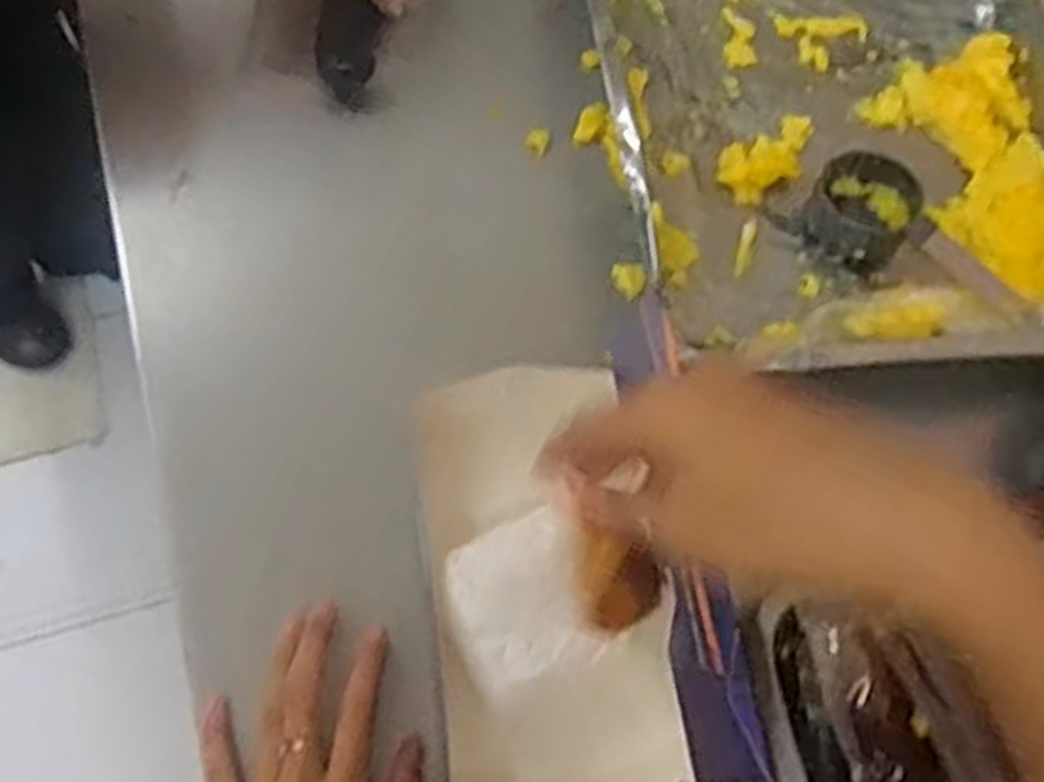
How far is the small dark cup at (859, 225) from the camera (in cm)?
59.0
